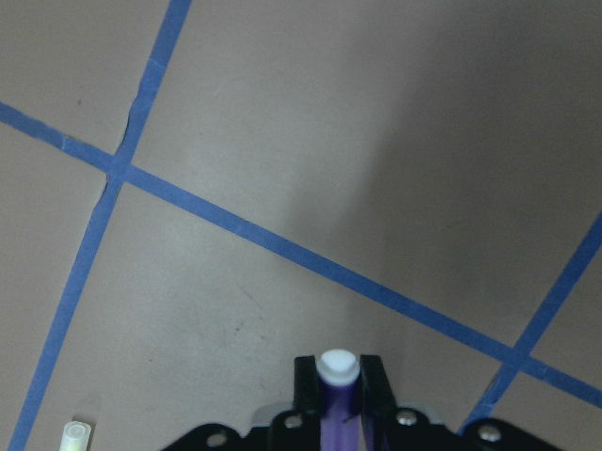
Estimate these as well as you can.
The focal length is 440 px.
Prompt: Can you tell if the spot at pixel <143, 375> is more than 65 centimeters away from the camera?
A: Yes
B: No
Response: B

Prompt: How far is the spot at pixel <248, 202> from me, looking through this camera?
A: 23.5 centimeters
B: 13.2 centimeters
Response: A

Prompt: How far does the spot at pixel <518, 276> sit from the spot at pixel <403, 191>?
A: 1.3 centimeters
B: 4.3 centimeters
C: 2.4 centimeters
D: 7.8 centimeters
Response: D

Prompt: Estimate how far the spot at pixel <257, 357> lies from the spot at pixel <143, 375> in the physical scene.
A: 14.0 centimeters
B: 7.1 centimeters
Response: B

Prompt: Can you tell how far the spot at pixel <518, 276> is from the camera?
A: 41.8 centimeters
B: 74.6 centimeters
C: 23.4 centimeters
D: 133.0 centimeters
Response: C

